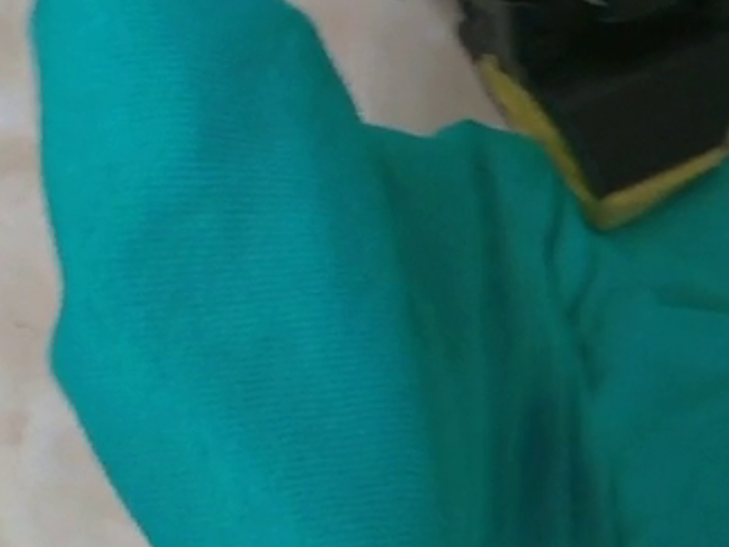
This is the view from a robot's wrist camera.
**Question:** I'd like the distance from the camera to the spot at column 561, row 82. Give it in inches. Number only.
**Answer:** 7.8

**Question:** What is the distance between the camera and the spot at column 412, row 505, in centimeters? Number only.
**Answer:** 6.9

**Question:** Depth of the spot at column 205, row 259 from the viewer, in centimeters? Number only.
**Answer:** 6.6

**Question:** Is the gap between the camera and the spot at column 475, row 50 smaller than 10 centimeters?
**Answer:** no

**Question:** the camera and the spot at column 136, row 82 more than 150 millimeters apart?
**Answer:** no

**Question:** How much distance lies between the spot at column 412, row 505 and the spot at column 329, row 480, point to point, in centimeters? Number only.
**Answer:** 0.7

